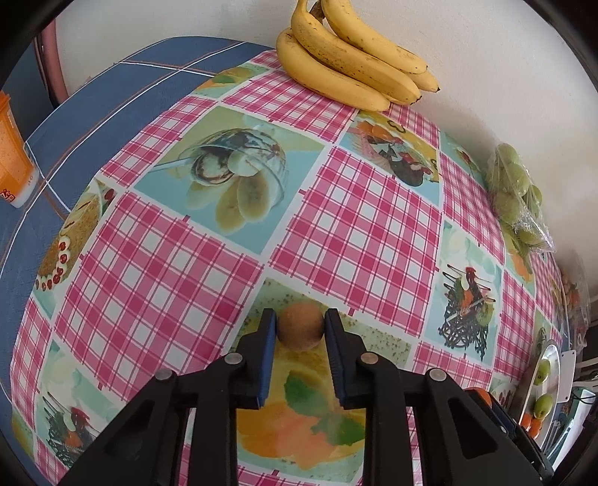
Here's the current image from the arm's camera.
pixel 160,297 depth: 11.9 cm
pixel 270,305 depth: 13.3 cm
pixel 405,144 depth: 22.5 cm
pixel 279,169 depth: 16.7 cm
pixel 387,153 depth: 20.3 cm
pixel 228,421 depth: 4.8 cm
